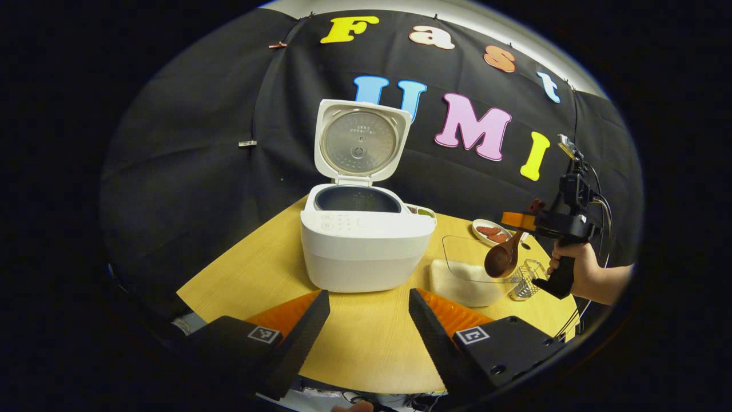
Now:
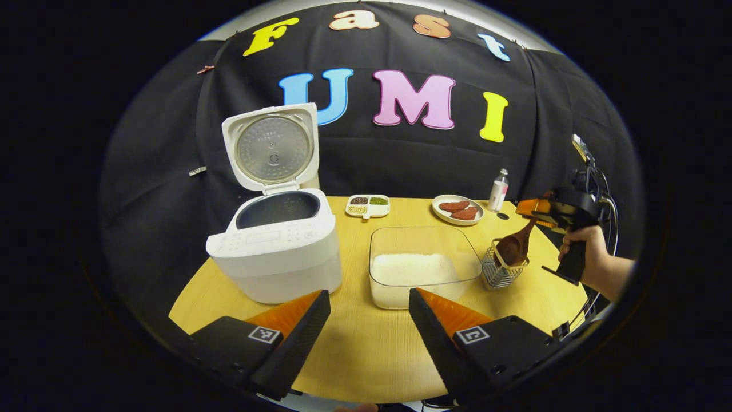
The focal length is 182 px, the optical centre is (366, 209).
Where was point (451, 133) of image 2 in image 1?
[497, 165]
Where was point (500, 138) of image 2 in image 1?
[536, 177]
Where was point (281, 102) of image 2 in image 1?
[353, 99]
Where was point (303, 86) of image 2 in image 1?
[377, 89]
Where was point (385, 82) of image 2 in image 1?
[452, 105]
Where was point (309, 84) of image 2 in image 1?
[383, 89]
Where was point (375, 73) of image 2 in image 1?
[445, 94]
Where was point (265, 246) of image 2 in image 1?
[379, 231]
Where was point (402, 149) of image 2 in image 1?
[454, 170]
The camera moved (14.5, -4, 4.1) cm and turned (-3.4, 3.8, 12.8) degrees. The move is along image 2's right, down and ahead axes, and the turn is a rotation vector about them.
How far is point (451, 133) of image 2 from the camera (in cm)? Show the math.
Match in image 1: (497, 165)
Lens distortion: too large to triangulate
Depth ≈ 66.9 cm
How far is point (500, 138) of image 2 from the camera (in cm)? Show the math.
Match in image 1: (536, 177)
Lens distortion: too large to triangulate
Depth ≈ 64.7 cm
